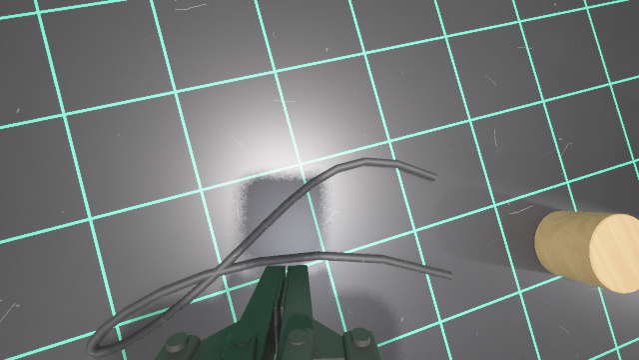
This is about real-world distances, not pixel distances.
distance from the spot at pixel (593,332) to the spot at pixel (594,166)? A rough figure will do. Tell me briefly.
Estimated: 4 in.
Between the cylinder at pixel (591,248) and the spot at pixel (510,315), how much farther out is the latter? A rough figure will do. Tell me briefly.
Roughly 1 in.
Which object, the spot at pixel (594,166) or the spot at pixel (17,343), has more distance to the camera? Tell me briefly.
Looks like the spot at pixel (594,166).
What's the camera depth reading for the spot at pixel (593,332)? A rough figure will do. Tell me briefly.
Estimated at 7 in.
Is the spot at pixel (327,134) in excess of 3 in from the lens?
yes
Find the real distance, not the image one, between the spot at pixel (327,134) and the cylinder at pixel (591,248). A rough figure will do. Tell me briefly.
That's roughly 6 in.
